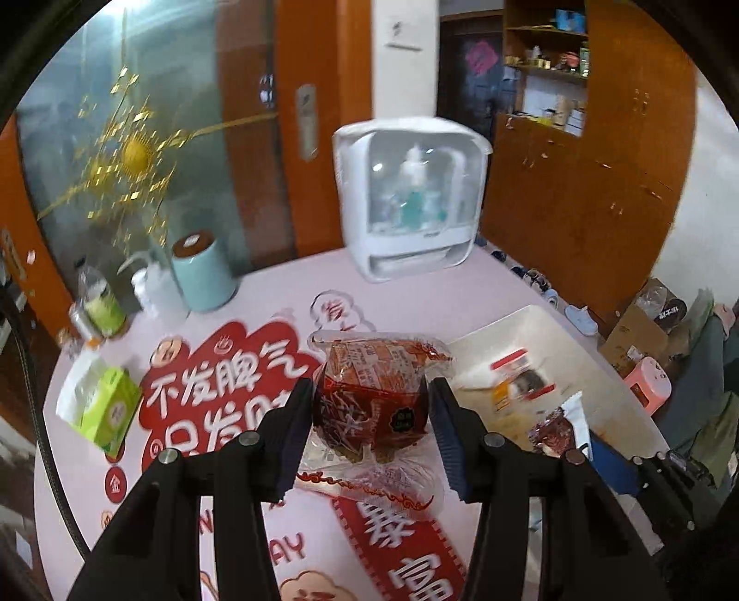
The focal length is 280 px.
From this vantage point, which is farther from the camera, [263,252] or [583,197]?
[583,197]

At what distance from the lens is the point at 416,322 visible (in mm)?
484

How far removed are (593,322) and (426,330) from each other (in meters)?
1.604

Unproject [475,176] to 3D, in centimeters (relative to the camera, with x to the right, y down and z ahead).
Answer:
(20.5, -25.9, 46.8)

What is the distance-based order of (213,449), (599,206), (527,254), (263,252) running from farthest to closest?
(527,254)
(599,206)
(263,252)
(213,449)

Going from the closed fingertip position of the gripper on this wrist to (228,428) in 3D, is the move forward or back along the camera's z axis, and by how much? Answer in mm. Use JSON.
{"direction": "forward", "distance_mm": 206}

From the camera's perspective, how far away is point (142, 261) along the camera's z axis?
19.01 inches

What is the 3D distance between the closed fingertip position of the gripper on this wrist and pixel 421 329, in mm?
354

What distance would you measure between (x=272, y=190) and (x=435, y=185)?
1.104ft

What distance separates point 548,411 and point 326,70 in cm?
69.1

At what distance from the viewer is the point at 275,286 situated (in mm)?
559

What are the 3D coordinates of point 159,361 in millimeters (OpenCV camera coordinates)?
(-380, 87, 414)

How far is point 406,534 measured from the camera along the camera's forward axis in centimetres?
24.4

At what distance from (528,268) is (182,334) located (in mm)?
2120

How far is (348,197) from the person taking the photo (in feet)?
1.553

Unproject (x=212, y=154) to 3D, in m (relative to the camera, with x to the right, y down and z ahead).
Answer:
(-0.308, -0.315, 0.438)

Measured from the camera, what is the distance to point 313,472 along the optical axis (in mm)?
118

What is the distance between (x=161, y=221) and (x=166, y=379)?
32.5cm

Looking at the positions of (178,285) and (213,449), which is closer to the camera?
(213,449)

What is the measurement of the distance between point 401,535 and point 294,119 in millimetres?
680

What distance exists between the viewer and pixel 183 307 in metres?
0.487

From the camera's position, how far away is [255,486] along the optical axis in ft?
0.204

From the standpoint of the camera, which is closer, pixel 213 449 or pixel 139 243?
pixel 213 449

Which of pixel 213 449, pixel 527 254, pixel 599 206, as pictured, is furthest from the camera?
pixel 527 254

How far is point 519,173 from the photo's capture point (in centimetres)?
162.3

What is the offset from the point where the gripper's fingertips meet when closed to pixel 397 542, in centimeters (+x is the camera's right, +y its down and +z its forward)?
(3.3, 21.8, 10.6)

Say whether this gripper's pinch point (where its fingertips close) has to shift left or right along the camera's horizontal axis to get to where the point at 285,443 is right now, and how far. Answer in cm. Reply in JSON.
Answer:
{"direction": "left", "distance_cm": 2.4}
